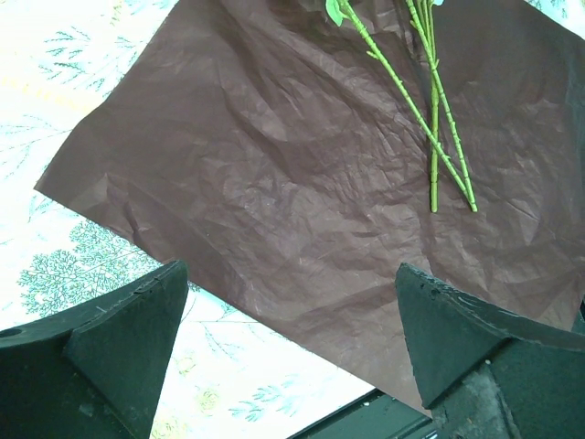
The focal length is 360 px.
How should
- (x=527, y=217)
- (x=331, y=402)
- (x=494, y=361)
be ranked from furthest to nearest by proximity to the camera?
(x=527, y=217) → (x=331, y=402) → (x=494, y=361)

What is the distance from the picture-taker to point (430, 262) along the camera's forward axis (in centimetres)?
38.6

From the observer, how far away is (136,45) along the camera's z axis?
331 mm

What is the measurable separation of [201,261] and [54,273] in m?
0.12

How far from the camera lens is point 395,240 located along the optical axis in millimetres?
378

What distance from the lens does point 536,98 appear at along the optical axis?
0.46m

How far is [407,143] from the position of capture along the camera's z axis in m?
0.40

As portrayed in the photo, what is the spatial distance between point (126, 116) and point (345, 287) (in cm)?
26.0

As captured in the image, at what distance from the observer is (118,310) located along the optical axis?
92mm

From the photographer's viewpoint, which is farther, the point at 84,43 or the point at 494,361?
the point at 84,43

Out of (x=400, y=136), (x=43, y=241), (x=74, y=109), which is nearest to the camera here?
(x=43, y=241)

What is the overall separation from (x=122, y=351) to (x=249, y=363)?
24.4 cm

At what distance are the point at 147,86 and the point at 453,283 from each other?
37.0 centimetres

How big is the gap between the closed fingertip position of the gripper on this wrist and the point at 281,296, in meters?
0.19

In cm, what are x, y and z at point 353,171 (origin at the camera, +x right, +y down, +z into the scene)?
(6.2, -5.4, 37.5)

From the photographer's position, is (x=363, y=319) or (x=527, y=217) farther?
(x=527, y=217)

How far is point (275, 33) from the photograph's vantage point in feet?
1.21

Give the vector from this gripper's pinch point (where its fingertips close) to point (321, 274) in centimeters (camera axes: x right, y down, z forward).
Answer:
(2.9, 3.1, 20.0)

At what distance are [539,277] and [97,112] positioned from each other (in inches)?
19.86

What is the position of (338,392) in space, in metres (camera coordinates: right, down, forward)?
(0.043, 0.162, 0.339)

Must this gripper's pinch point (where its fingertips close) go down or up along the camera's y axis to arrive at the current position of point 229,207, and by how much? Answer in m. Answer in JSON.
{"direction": "up", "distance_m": 0.034}

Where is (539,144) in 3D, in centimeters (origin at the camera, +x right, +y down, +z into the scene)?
(31.6, -10.0, 45.2)

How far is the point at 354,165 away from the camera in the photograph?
0.38 metres

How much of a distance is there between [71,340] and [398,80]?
0.39 metres

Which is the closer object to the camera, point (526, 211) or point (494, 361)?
point (494, 361)

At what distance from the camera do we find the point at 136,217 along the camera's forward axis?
31.0 cm

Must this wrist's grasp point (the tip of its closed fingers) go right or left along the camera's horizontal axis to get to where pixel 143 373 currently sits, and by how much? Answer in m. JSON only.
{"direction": "left", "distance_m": 0.044}
